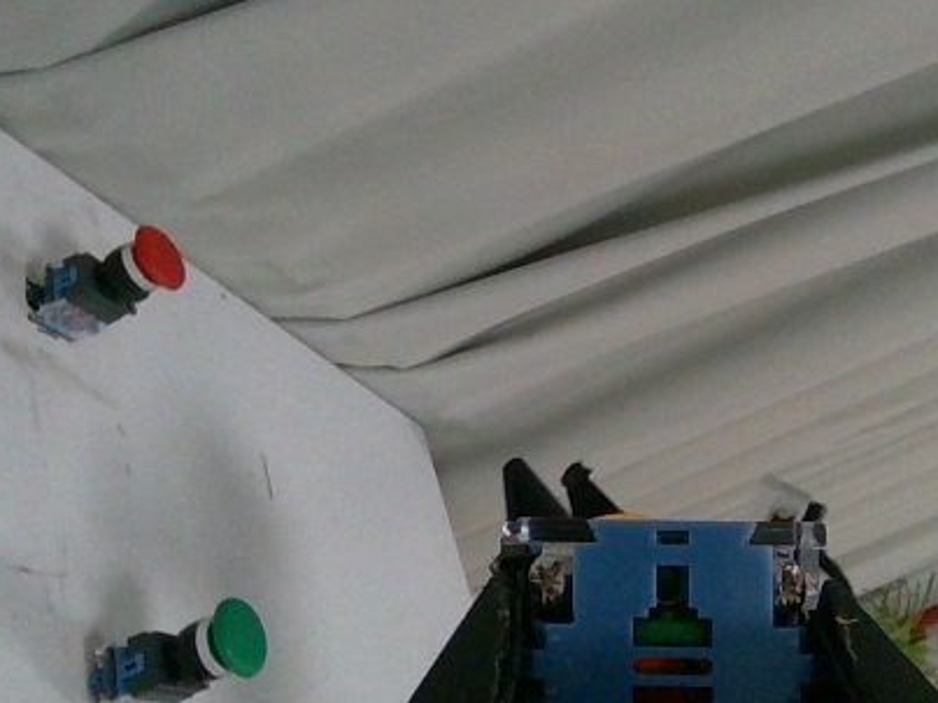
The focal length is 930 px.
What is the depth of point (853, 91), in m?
0.674
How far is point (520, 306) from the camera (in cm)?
81.2
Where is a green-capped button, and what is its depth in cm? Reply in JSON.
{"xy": [238, 638], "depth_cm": 42.3}
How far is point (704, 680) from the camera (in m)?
0.093
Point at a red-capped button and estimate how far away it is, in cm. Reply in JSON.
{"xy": [157, 254], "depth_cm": 49.2}
